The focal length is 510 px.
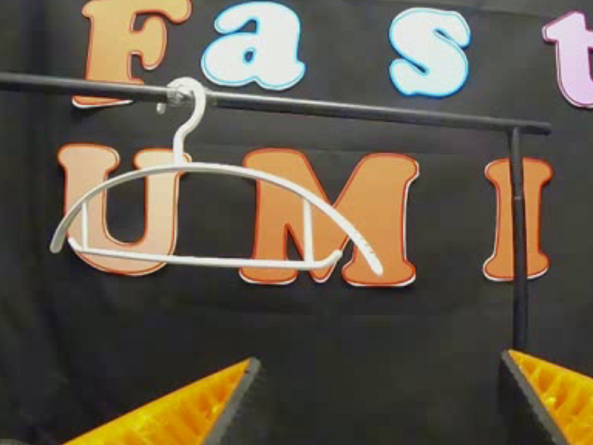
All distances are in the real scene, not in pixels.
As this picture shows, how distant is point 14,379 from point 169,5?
1.133 metres

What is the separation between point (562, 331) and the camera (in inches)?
39.54

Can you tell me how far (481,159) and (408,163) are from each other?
0.168 metres

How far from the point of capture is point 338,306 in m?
1.049

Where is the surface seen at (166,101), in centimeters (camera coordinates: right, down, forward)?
(-13.3, -13.1, 46.7)

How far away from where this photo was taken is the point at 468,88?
1.052 metres

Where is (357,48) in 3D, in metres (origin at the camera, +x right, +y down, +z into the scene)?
(0.137, -0.454, 1.073)

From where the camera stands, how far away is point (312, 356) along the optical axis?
1048 mm

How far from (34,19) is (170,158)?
0.574 meters

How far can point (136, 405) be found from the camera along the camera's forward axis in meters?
1.089

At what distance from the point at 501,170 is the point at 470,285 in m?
0.301

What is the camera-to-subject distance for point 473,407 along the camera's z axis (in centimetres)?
100.3

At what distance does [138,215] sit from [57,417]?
67.0 centimetres

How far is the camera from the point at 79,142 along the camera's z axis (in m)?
1.074

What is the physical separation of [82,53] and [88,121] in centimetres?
19.4

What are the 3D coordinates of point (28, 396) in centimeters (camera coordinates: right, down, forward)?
(-69.3, 53.8, 106.4)

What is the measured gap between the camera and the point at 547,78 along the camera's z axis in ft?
3.421

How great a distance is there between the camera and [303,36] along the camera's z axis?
1.076 metres
